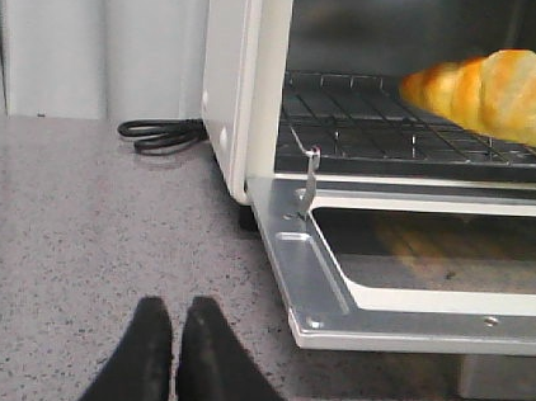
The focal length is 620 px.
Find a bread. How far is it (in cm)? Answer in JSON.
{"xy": [513, 95], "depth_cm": 36.9}
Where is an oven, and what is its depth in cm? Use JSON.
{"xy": [423, 235], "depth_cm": 42.7}
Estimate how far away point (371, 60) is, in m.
0.59
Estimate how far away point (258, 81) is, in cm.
37.3
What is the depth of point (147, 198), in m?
0.47
